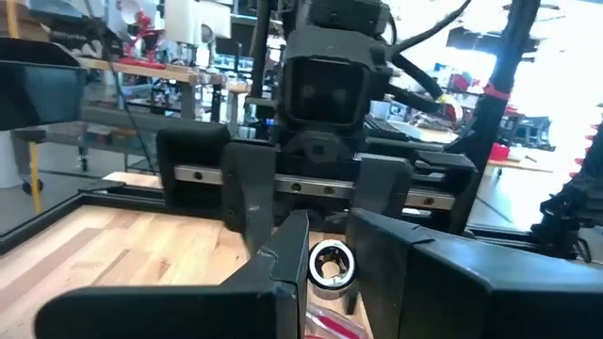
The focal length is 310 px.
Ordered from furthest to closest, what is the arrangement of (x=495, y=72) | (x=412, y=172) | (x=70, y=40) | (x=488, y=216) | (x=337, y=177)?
(x=488, y=216)
(x=70, y=40)
(x=495, y=72)
(x=337, y=177)
(x=412, y=172)

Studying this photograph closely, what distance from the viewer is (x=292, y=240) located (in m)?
0.079

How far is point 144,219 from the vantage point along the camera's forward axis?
21.94 inches

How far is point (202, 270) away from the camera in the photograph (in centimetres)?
44.5

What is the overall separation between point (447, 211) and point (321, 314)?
24.5cm

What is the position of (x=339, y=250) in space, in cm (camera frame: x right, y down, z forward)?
(1.1, 2.4, 9.4)

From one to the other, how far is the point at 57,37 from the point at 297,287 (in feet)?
8.418

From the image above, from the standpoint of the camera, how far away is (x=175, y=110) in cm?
231.1

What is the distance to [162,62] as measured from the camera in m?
2.083

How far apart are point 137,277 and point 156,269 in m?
0.027

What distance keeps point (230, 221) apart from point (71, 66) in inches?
6.86

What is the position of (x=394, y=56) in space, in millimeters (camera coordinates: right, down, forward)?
(62, -80, 208)

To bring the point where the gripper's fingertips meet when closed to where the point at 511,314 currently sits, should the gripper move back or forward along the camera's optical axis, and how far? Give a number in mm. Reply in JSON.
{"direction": "back", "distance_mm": 74}

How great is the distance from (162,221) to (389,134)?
847 mm

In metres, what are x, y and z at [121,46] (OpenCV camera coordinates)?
(-1.193, -0.822, 1.970)

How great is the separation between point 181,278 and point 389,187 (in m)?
0.365

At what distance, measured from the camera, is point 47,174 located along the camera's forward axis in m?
2.650

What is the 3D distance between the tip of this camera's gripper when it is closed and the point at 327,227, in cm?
8.9

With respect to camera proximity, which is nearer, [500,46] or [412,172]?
[412,172]

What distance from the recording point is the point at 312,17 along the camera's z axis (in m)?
0.206

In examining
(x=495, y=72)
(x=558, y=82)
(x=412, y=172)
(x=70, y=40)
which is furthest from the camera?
(x=558, y=82)

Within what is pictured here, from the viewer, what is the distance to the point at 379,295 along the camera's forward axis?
0.233 ft

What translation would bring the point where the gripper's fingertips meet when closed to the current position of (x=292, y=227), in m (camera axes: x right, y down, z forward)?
(-0.013, -0.003, -0.022)

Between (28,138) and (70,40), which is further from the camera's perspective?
(70,40)

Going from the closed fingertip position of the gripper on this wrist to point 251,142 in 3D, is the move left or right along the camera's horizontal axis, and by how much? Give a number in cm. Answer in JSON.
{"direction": "left", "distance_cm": 4.0}

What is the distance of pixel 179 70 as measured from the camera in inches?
78.68
